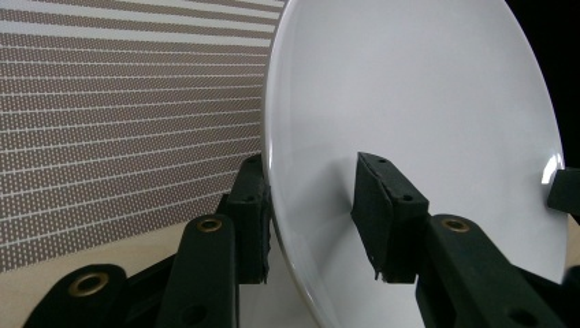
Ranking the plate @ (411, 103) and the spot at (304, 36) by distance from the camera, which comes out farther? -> The plate @ (411, 103)
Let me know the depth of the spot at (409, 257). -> 0.08 meters
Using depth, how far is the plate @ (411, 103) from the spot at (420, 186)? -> 0.04 meters
